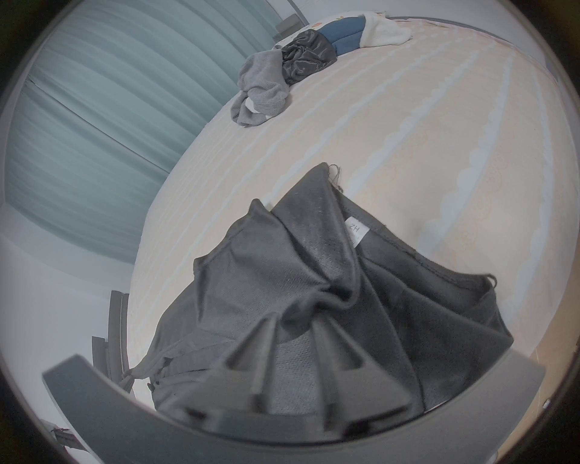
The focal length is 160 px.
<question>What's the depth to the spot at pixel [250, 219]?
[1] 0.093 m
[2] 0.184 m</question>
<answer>2</answer>
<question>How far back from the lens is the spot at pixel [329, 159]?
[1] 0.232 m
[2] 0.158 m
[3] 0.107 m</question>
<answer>2</answer>
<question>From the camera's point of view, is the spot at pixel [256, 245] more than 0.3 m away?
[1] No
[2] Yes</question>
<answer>1</answer>
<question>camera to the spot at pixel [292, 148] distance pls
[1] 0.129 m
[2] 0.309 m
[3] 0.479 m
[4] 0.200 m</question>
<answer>4</answer>
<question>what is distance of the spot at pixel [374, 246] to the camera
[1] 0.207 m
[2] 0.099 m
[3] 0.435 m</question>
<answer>2</answer>
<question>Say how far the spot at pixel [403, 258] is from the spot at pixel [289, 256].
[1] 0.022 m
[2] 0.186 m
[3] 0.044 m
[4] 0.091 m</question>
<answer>4</answer>
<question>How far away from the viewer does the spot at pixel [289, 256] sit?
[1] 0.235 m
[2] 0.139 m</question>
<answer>2</answer>
